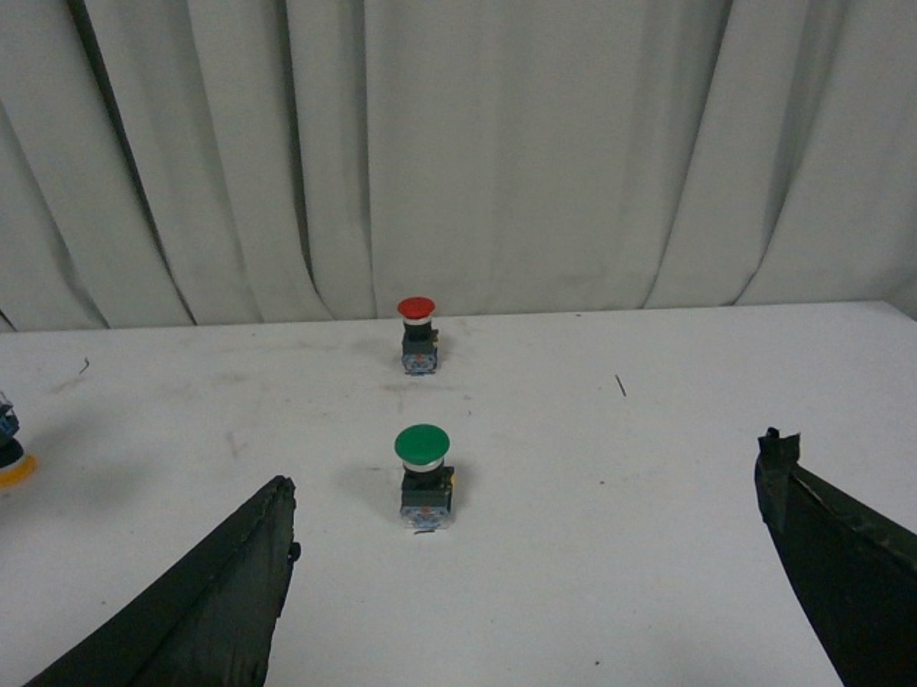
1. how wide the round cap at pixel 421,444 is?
0.035 m
